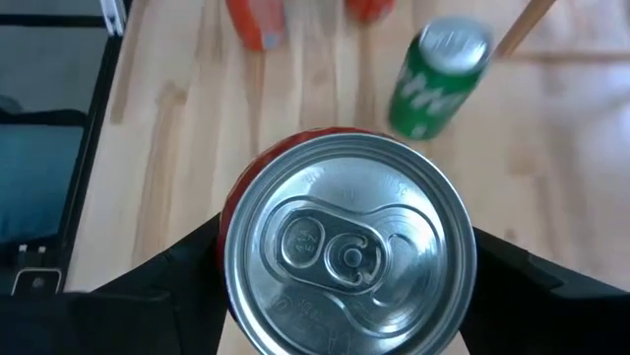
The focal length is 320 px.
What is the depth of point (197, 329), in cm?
7.1
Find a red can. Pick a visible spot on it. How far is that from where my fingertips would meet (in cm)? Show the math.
Where the fingertips would meet: pixel (344, 229), depth ≈ 10.9 cm
Red can: pixel (257, 15), depth ≈ 33.6 cm
Ahead = object depth − fingertip depth = 33.6 − 10.9 = 22.7 cm
Right of the fingertips ≈ -6.9 cm
Down from the fingertips ≈ -18.6 cm
Distance = √(ahead² + right² + down²) = √(22.7² + (-6.9)² + (-18.6)²) = 30.1 cm
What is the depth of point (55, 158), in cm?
38.3
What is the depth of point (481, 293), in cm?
7.8
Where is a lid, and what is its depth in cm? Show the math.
Pixel: (350, 259)
Edges: (226, 244), (473, 244)
Size in pixels = 473 − 226 = 247 px
Physical size ≈ 5.3 cm
Distance from the camera = focal length × physical size ÷ size in pixels = 320 × 5.3 ÷ 247 = 6.9 cm
